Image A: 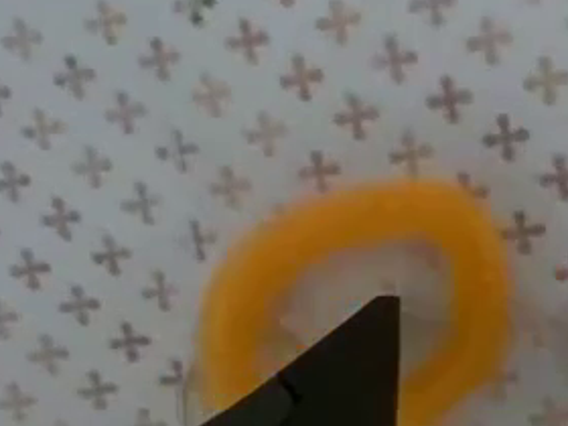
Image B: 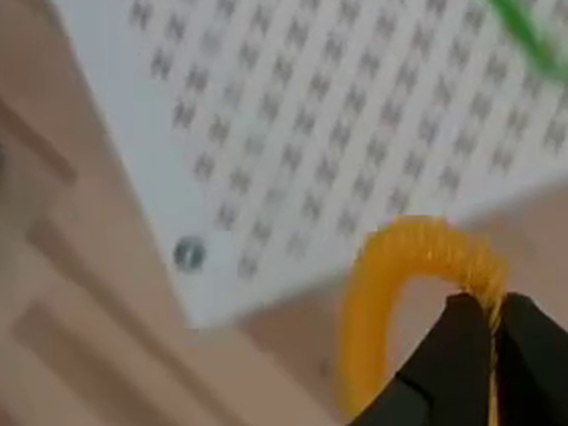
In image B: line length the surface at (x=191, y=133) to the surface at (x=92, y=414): 0.23 m
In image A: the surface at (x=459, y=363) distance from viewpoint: 0.11 m
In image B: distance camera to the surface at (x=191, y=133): 0.20 m
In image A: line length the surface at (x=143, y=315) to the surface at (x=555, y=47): 0.08 m
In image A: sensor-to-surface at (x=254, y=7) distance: 0.11 m
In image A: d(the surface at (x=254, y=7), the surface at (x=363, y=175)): 0.03 m
